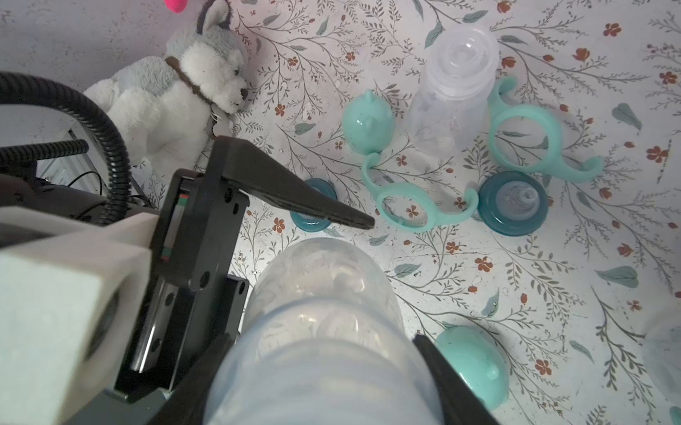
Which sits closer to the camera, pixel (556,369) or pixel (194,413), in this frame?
Pixel (194,413).
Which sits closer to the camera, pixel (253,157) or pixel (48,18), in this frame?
Pixel (253,157).
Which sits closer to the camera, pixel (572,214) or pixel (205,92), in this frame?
Pixel (572,214).
